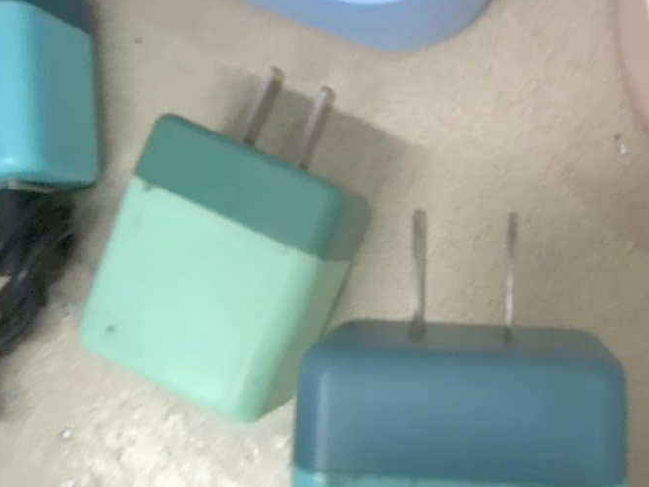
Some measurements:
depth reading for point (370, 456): 79 mm
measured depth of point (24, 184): 151 mm
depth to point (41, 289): 152 mm
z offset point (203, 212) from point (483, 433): 52 mm
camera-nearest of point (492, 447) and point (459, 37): Point (492, 447)
